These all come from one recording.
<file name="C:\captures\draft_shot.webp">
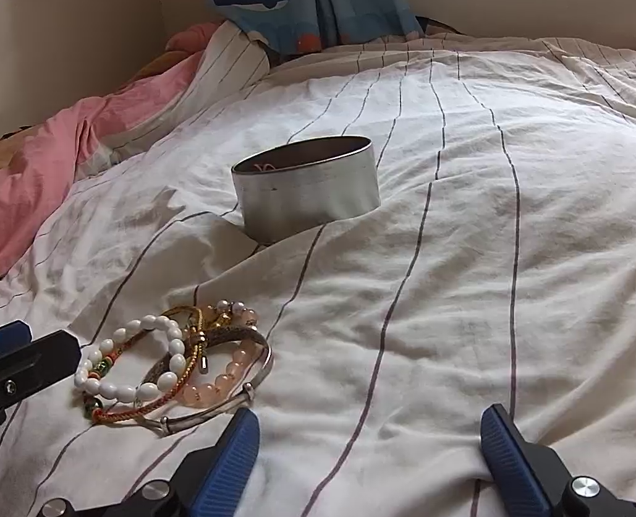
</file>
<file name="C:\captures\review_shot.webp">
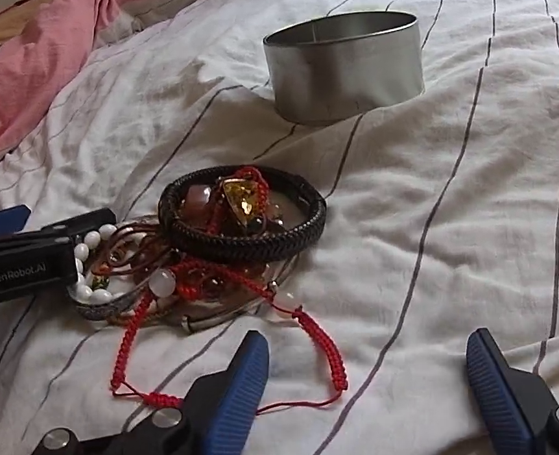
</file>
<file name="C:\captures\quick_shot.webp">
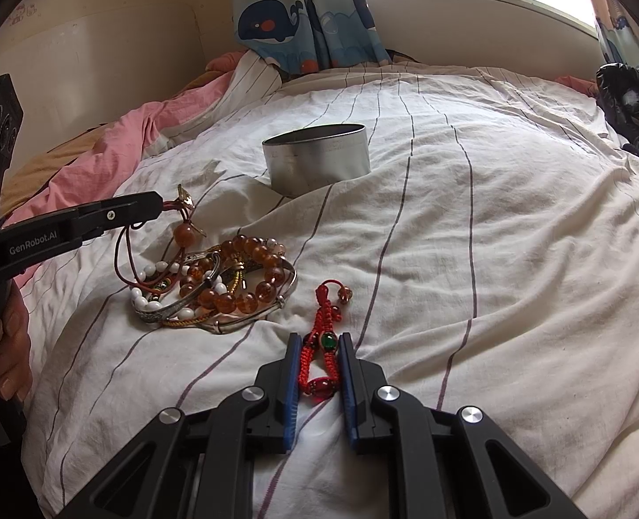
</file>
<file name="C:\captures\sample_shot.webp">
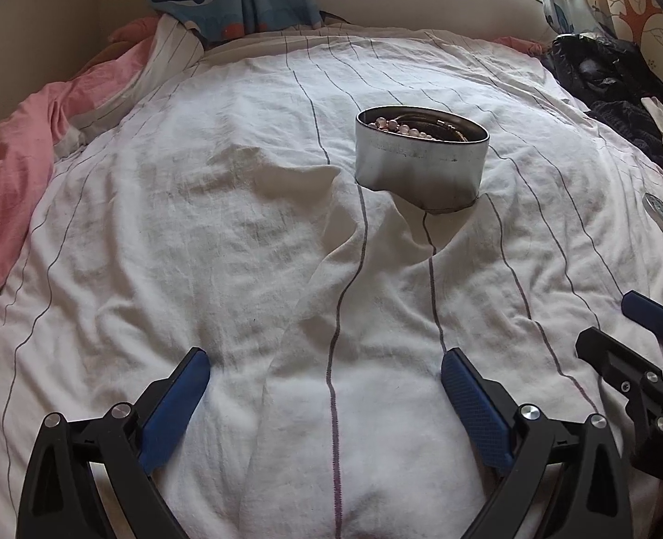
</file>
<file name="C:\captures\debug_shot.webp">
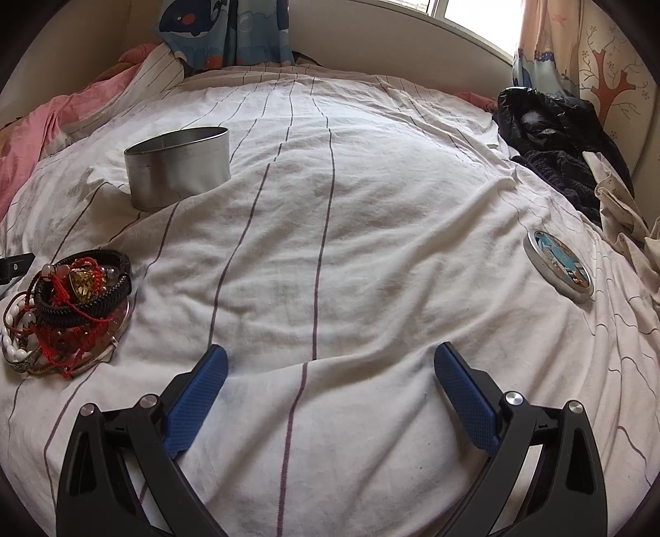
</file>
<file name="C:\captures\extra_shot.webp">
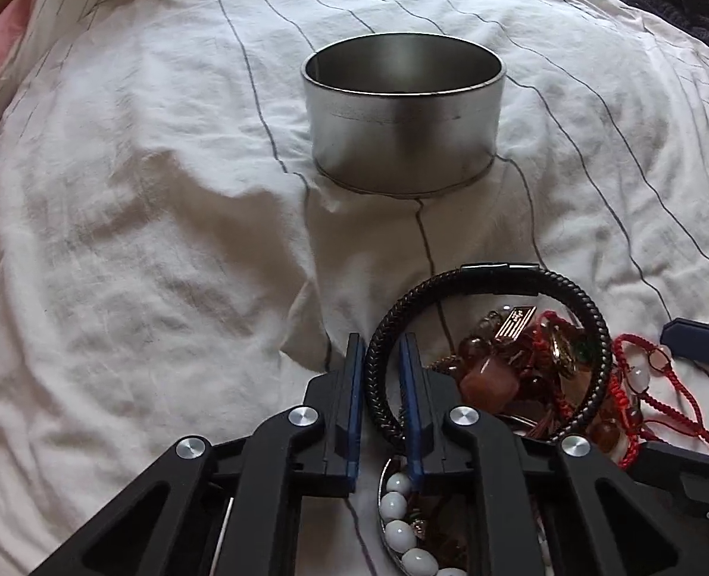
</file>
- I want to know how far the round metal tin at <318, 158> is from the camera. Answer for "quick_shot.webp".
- 20.3cm
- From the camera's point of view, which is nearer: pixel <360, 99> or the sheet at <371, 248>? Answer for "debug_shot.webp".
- the sheet at <371, 248>
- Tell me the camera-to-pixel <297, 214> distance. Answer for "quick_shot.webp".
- 19.3cm
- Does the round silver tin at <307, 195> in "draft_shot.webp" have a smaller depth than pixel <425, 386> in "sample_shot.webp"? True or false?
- false
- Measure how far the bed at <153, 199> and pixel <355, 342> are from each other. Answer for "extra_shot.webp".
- 10.9cm
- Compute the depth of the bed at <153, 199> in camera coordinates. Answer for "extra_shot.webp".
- 14.3cm
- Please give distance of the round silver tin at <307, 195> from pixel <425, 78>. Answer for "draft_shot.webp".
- 54.1cm
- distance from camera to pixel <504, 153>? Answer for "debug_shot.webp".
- 47.6cm
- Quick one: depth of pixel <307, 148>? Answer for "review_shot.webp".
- 19.5cm
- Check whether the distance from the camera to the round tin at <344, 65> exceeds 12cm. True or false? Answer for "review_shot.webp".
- true
